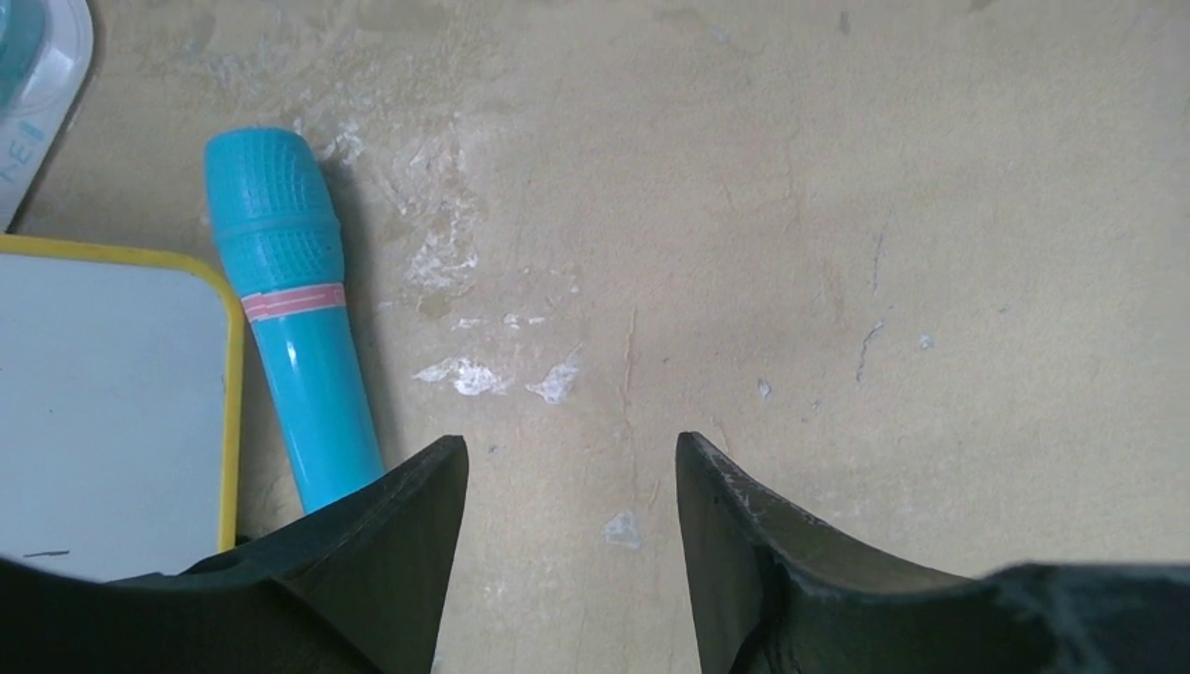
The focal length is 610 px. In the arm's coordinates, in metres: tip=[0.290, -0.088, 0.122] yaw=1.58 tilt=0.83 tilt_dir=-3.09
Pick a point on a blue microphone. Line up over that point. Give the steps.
Blue microphone: at (298, 329)
Where the gripper would land: (594, 401)
Offset right in the image ≈ -0.109 m
Offset up in the image ≈ 0.030 m
Image right, in the arm's axes = (cos(yaw), sin(yaw)) = (cos(1.58), sin(1.58)) = (-0.009, 1.000)
Image up, in the arm's axes = (-sin(yaw), cos(yaw)) = (-1.000, -0.009)
Move = offset right × image right + offset up × image up = -0.109 × (-0.009, 1.000) + 0.030 × (-1.000, -0.009) = (-0.029, -0.109) m
Goal = tip + move = (0.290, -0.088) + (-0.029, -0.109) = (0.261, -0.197) m
Length of the move = √((-0.029)² + (-0.109)²) = 0.113 m
Already lined up (within 0.02 m)? 0.113 ≥ 0.02, so no
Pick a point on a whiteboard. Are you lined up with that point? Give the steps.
Whiteboard: at (112, 409)
Where the gripper would land: (594, 401)
Offset right in the image ≈ -0.164 m
Offset up in the image ≈ 0.002 m
Image right, in the arm's axes = (cos(yaw), sin(yaw)) = (cos(1.58), sin(1.58)) = (-0.009, 1.000)
Image up, in the arm's axes = (-sin(yaw), cos(yaw)) = (-1.000, -0.009)
Move = offset right × image right + offset up × image up = -0.164 × (-0.009, 1.000) + 0.002 × (-1.000, -0.009) = (-0.001, -0.164) m
Goal = tip + move = (0.290, -0.088) + (-0.001, -0.164) = (0.289, -0.252) m
Length of the move = √((-0.001)² + (-0.164)²) = 0.164 m
Lined up (within 0.02 m)? 0.164 ≥ 0.02, so no
